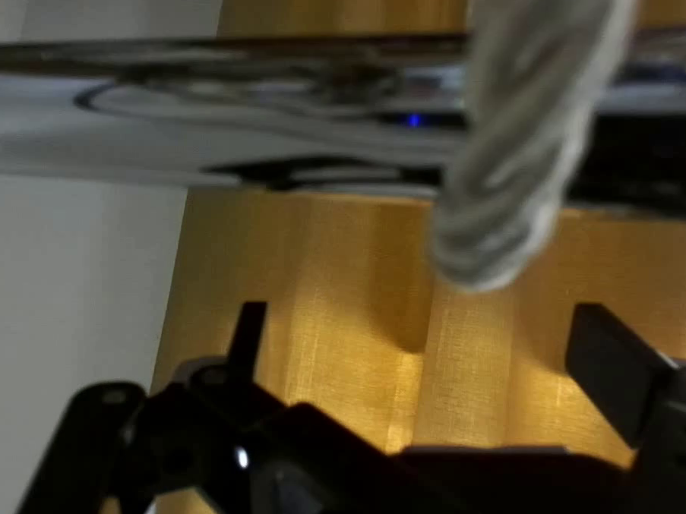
is there a rail here
Answer yes or no.
=> Yes
